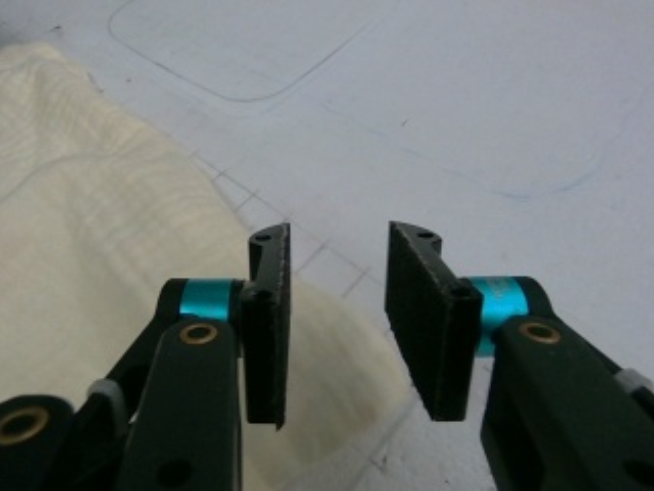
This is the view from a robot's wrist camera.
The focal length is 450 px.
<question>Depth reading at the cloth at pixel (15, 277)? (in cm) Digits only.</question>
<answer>16.7</answer>
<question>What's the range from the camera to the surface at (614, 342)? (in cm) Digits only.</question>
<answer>14.6</answer>
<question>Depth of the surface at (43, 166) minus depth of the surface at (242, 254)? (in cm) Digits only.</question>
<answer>2.8</answer>
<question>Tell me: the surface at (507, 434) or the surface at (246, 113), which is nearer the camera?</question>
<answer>surface at (507, 434)</answer>
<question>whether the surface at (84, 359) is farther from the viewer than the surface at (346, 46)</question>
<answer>No</answer>
